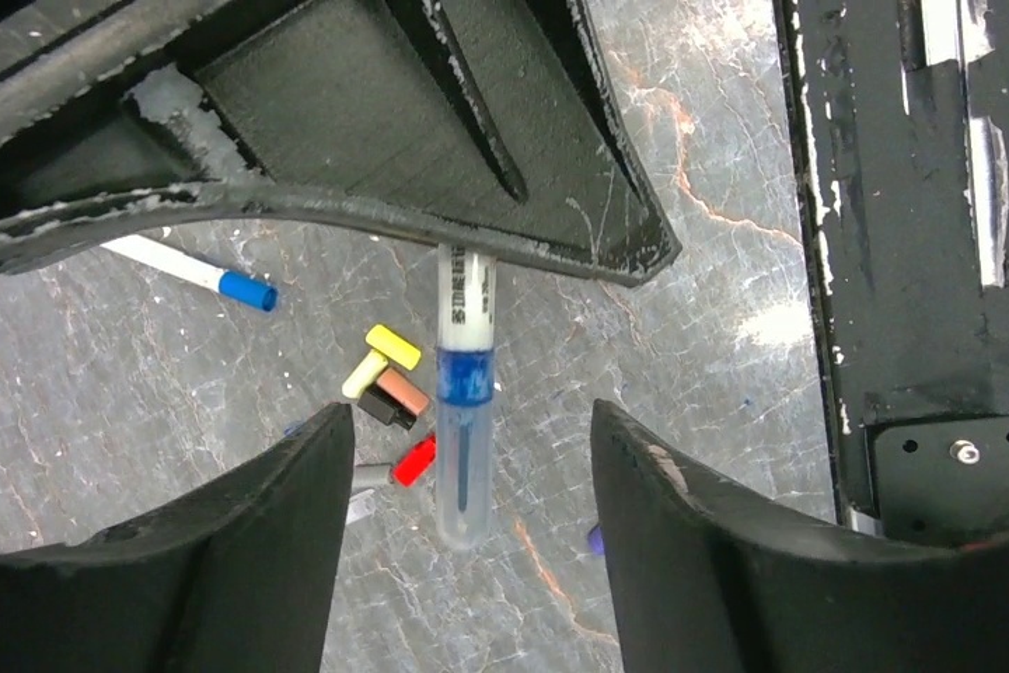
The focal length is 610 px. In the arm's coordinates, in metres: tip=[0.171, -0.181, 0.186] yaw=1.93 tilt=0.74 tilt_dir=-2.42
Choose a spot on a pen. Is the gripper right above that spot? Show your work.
Pen: at (467, 267)
Spot straight below the gripper: (470, 414)
Gap right in the picture ≈ 0.009 m
Gap up in the picture ≈ 0.038 m
Picture right, in the arm's axes = (cos(yaw), sin(yaw)) = (cos(1.93), sin(1.93)) = (-0.352, 0.936)
Picture up, in the arm's axes = (-sin(yaw), cos(yaw)) = (-0.936, -0.352)
Move = gap right · picture right + gap up · picture up = 0.009 · (-0.352, 0.936) + 0.038 · (-0.936, -0.352) = (-0.039, -0.005) m
Goal = tip + move = (0.171, -0.181) + (-0.039, -0.005) = (0.132, -0.186) m
Length of the move = √((-0.039)² + (-0.005)²) = 0.039 m
Lined up (within 0.02 m)? 0.039 ≥ 0.02, so no
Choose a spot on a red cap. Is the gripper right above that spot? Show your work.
Red cap: at (405, 470)
Spot straight below the gripper: (470, 414)
Gap right in the picture ≈ -0.095 m
Gap up in the picture ≈ -0.096 m
Picture right, in the arm's axes = (cos(yaw), sin(yaw)) = (cos(1.93), sin(1.93)) = (-0.352, 0.936)
Picture up, in the arm's axes = (-sin(yaw), cos(yaw)) = (-0.936, -0.352)
Move = gap right · picture right + gap up · picture up = -0.095 · (-0.352, 0.936) + (-0.096) · (-0.936, -0.352) = (0.123, -0.055) m
Goal = tip + move = (0.171, -0.181) + (0.123, -0.055) = (0.294, -0.236) m
Length of the move = √(0.123² + (-0.055)²) = 0.135 m
Lined up (within 0.02 m)? 0.135 ≥ 0.02, so no
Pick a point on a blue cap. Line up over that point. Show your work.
Blue cap: at (240, 288)
Spot straight below the gripper: (470, 414)
Gap right in the picture ≈ -0.194 m
Gap up in the picture ≈ 0.008 m
Picture right, in the arm's axes = (cos(yaw), sin(yaw)) = (cos(1.93), sin(1.93)) = (-0.352, 0.936)
Picture up, in the arm's axes = (-sin(yaw), cos(yaw)) = (-0.936, -0.352)
Move = gap right · picture right + gap up · picture up = -0.194 · (-0.352, 0.936) + 0.008 · (-0.936, -0.352) = (0.061, -0.184) m
Goal = tip + move = (0.171, -0.181) + (0.061, -0.184) = (0.232, -0.365) m
Length of the move = √(0.061² + (-0.184)²) = 0.194 m
Already lined up (within 0.02 m)? 0.194 ≥ 0.02, so no
